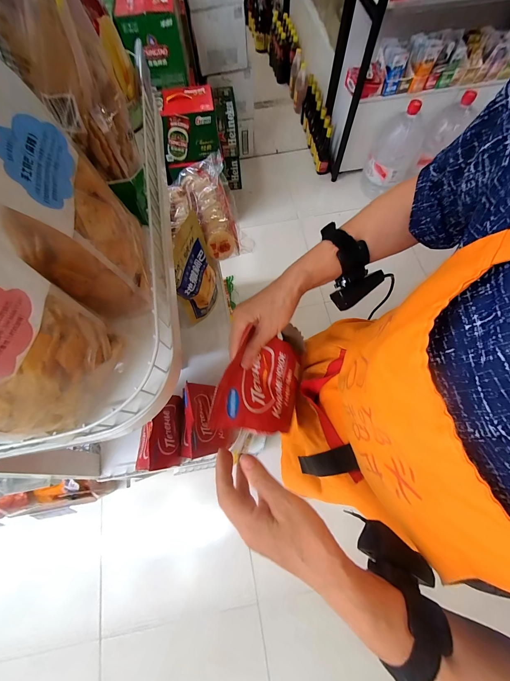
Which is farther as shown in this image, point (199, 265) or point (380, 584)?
point (199, 265)

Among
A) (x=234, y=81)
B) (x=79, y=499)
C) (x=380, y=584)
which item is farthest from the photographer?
(x=234, y=81)

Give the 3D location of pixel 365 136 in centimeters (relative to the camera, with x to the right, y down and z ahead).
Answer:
(64.5, -119.1, 152.3)

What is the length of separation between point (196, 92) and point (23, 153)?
129.0cm

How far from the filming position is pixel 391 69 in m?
1.253

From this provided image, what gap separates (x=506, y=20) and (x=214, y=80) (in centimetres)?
137.6

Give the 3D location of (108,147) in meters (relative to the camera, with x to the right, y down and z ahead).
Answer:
(-0.174, -0.229, 0.311)

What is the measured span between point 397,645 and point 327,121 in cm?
202.1

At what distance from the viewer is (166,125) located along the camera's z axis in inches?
43.26

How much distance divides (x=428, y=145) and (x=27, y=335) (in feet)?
6.449

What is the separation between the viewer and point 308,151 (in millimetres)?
1809

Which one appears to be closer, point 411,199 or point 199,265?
point 411,199

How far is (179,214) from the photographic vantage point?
71.7cm

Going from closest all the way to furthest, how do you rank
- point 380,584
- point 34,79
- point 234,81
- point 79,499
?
point 380,584, point 34,79, point 79,499, point 234,81

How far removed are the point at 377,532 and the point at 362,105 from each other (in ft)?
6.101

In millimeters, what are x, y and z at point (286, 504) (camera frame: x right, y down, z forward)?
(28, 147, 233)

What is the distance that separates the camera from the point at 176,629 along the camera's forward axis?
114.1cm

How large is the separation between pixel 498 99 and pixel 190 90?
137.9 cm

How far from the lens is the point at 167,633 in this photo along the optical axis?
3.668 ft

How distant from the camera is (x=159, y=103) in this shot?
1094mm

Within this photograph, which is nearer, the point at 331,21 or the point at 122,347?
the point at 122,347

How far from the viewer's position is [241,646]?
1185 mm

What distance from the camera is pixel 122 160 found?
32.8cm
